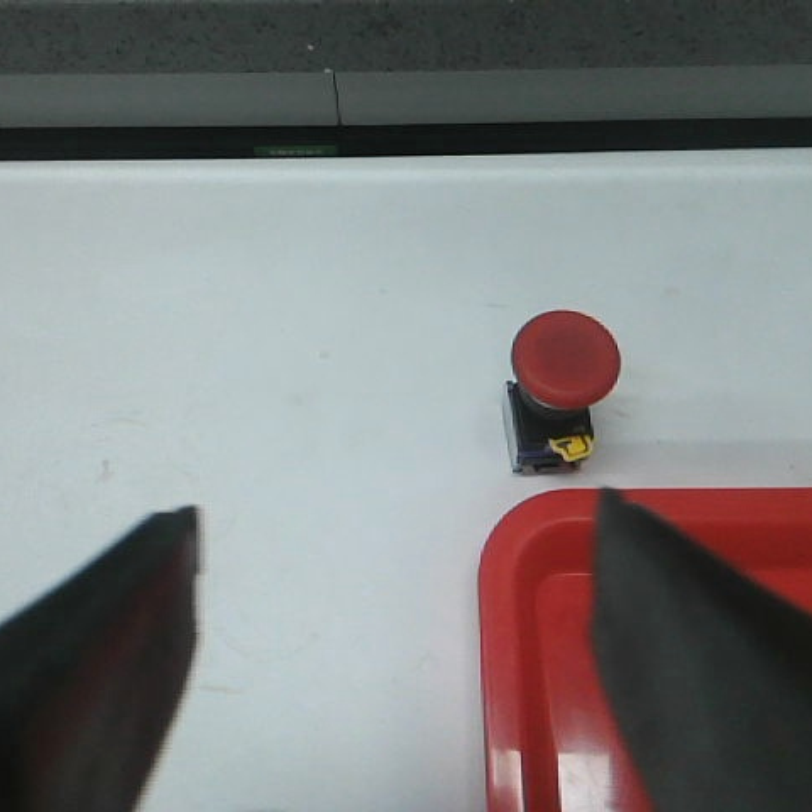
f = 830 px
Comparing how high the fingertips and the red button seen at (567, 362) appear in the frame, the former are lower.
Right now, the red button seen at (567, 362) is 18 centimetres from the gripper tips.
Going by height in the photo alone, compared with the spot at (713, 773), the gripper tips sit higher.
